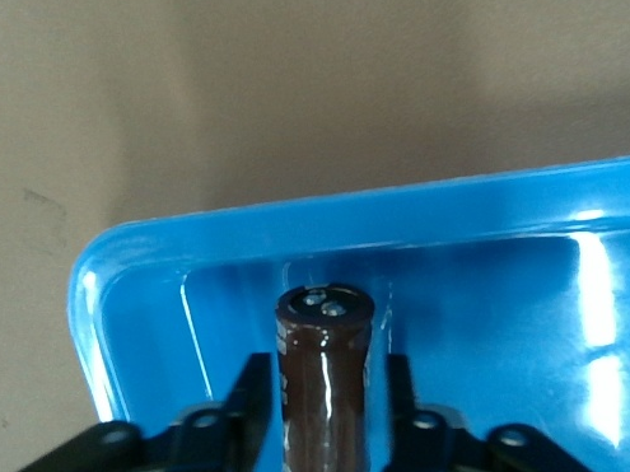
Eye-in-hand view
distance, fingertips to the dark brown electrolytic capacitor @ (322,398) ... 2.8 centimeters
